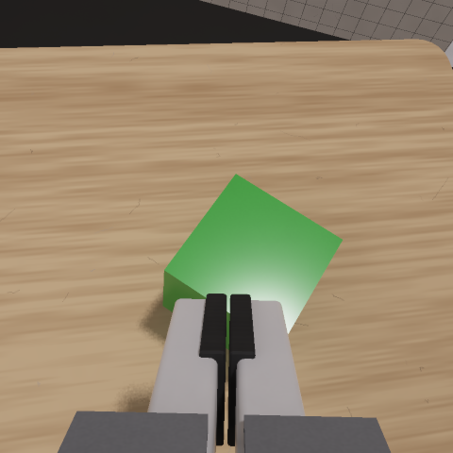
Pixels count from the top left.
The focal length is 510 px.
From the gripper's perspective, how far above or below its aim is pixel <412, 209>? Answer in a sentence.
Moving 0.5 cm up aligns it.
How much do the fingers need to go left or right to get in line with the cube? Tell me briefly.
Probably 0.8 cm right.
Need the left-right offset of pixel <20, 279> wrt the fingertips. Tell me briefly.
Just about 9.0 cm left.
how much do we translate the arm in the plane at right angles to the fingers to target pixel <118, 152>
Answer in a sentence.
5.5 cm left and 3.4 cm up should do it.
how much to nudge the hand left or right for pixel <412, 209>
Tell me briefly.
Estimate: 9.2 cm right.
